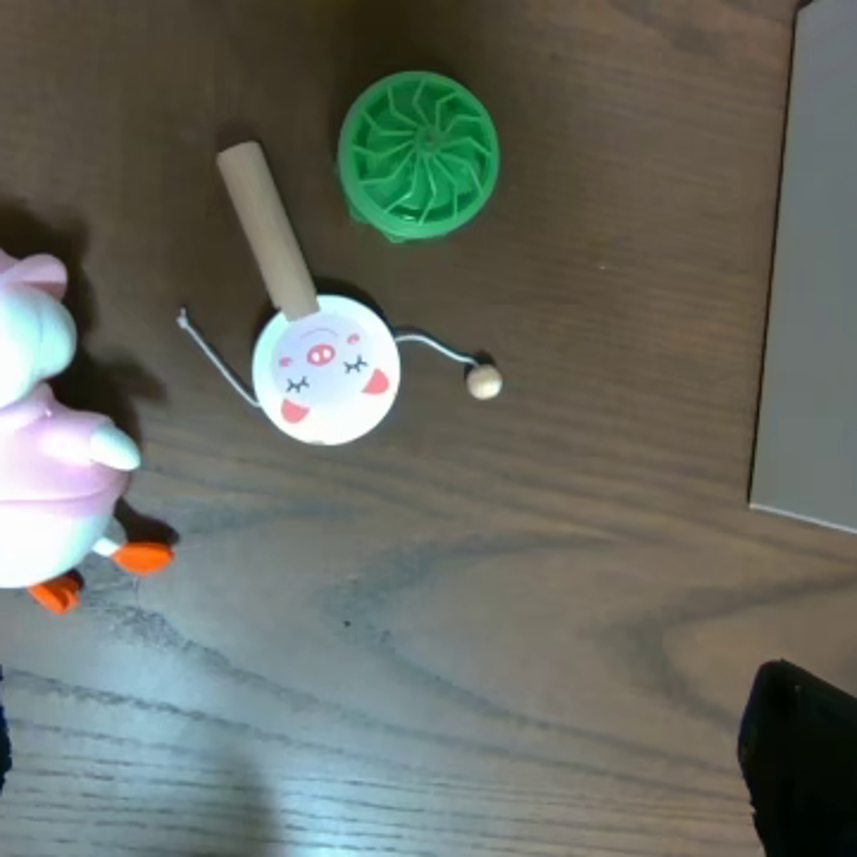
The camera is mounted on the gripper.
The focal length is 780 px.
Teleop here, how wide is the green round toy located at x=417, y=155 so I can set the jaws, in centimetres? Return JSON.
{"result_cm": 5.1}
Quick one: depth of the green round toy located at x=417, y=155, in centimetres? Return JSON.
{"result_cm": 23.9}
